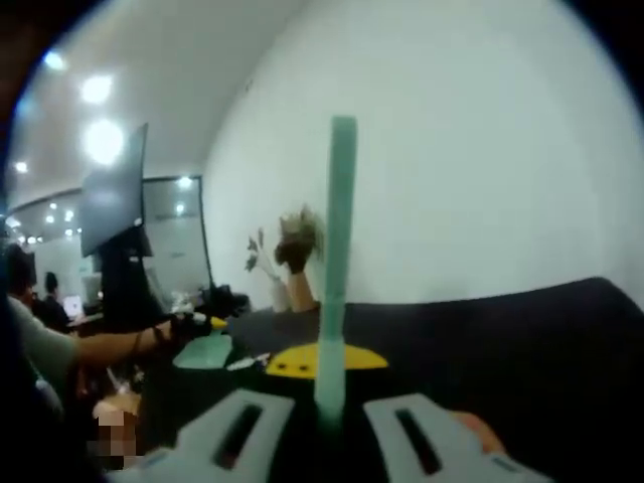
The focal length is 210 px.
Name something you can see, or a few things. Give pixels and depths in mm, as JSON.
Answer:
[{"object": "broom handle", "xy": [340, 252], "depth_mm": 75}]

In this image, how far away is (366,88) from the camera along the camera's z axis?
0.563 metres

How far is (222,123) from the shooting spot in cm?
166.5

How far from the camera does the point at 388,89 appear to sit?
510 millimetres

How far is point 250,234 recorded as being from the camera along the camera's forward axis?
1.294 meters

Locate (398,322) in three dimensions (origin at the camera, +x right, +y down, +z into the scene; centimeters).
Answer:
(15.6, 18.4, 44.2)

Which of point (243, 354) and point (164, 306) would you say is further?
point (164, 306)

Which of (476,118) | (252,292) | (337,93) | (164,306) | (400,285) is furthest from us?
(164,306)

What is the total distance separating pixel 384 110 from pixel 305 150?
389mm

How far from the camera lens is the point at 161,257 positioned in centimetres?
195.0

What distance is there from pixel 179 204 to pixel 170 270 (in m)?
0.848

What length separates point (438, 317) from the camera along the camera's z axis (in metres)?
0.398

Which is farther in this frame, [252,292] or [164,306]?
[164,306]

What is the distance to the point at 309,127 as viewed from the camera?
783 millimetres

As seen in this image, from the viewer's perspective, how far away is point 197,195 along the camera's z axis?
2367mm

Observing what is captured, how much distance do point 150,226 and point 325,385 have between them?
289.6 cm

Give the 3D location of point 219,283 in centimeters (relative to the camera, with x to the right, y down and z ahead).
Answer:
(-122.4, 45.3, 207.4)

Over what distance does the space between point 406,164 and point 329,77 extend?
1.705ft
